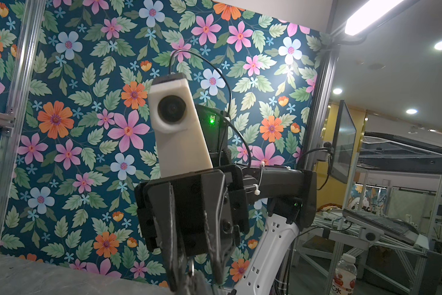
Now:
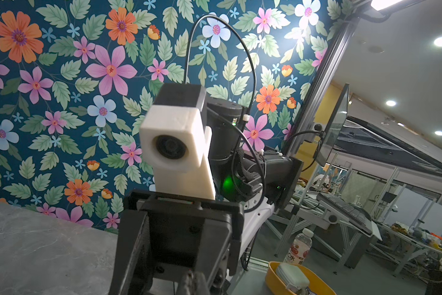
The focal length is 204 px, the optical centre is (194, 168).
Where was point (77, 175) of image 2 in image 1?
[104, 228]
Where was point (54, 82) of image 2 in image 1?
[82, 148]
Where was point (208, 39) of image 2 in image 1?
[207, 90]
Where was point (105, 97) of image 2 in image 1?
[124, 153]
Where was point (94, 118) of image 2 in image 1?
[116, 173]
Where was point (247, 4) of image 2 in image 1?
[235, 56]
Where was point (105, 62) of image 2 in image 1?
[123, 125]
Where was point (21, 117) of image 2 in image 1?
[57, 182]
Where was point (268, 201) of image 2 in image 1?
[287, 221]
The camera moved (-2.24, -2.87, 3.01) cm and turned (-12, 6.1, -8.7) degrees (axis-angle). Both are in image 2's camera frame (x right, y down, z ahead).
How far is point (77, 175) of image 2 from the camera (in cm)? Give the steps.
In image 1: (104, 228)
Lens distortion: small, but non-square pixels can throw off triangulation
Depth by eye ≈ 67.6 cm
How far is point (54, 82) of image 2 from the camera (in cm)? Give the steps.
In image 1: (82, 148)
Lens distortion: small, but non-square pixels can throw off triangulation
Depth by eye ≈ 60.1 cm
